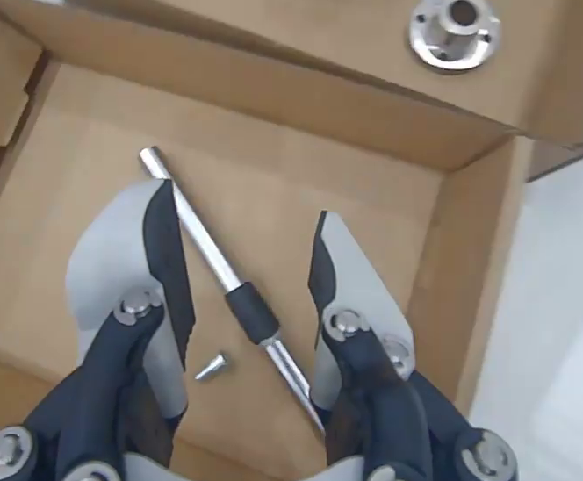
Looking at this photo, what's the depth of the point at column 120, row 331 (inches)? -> About 3.3 in.
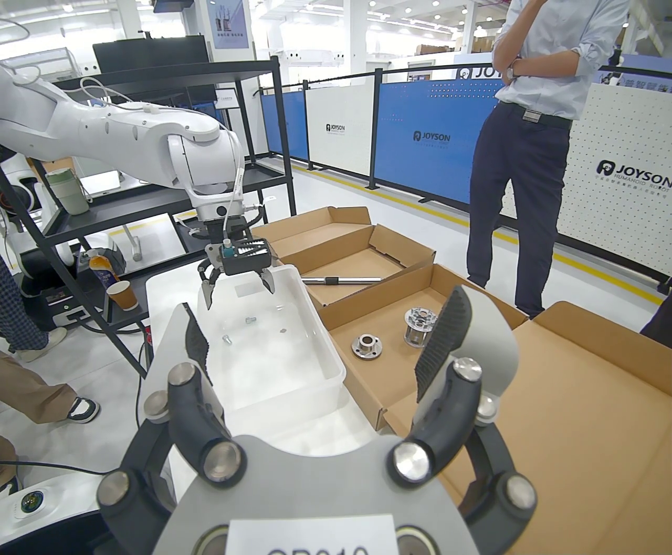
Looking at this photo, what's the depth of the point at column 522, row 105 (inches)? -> About 31.1 in.
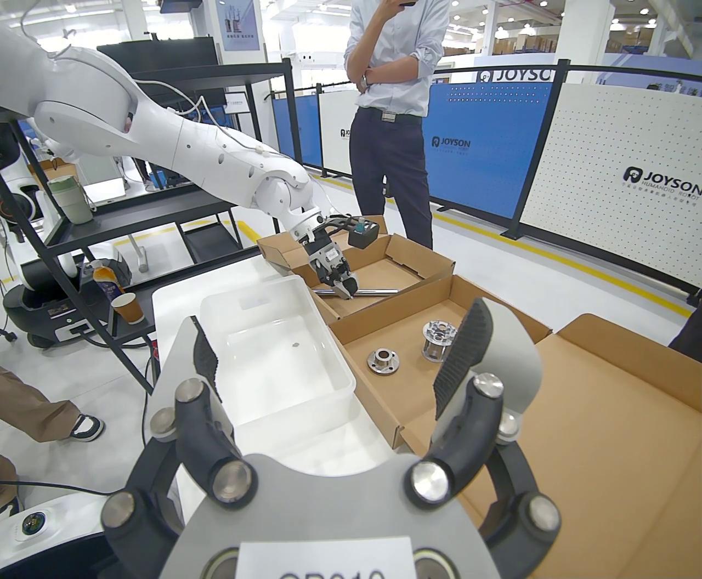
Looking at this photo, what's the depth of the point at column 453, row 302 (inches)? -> About 23.1 in.
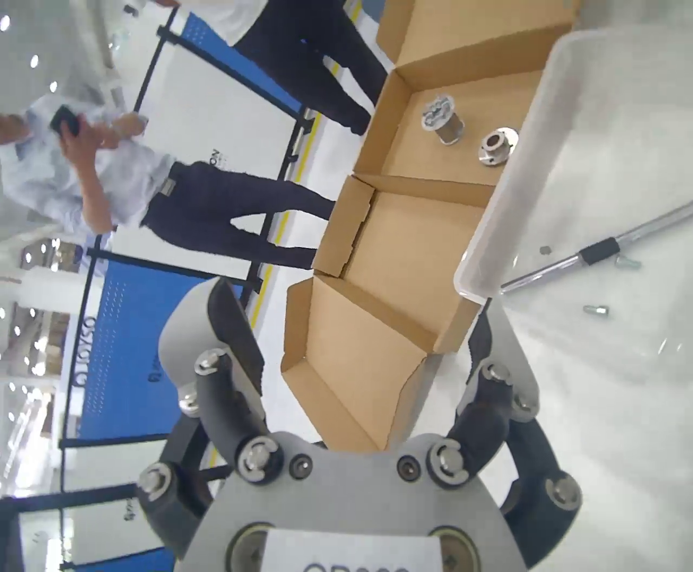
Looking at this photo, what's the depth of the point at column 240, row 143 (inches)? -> About 70.8 in.
